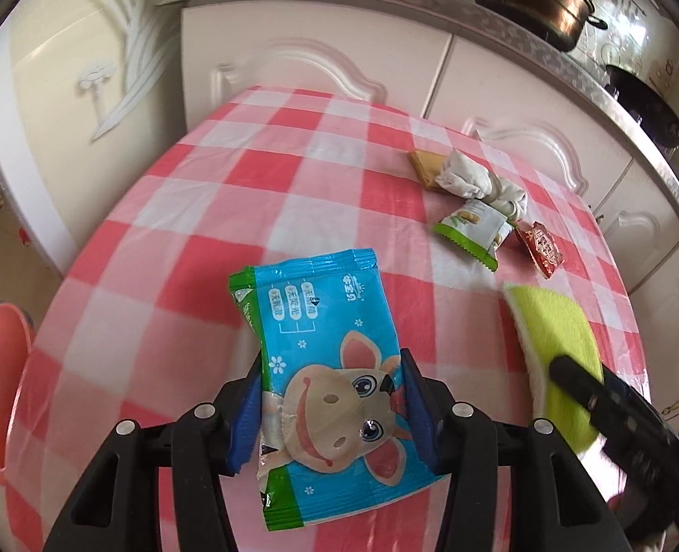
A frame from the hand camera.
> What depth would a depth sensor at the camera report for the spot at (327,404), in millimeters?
Approx. 97 mm.
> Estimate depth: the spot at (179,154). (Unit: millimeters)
Approx. 224 mm.
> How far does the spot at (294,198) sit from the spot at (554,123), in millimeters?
Approx. 428 mm.
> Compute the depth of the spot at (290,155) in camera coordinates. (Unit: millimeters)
Approx. 240 mm.
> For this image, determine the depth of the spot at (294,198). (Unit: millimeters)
Approx. 207 mm.
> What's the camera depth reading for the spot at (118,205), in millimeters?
Approx. 177 mm.
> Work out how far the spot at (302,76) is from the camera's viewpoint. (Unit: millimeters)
Approx. 338 mm.
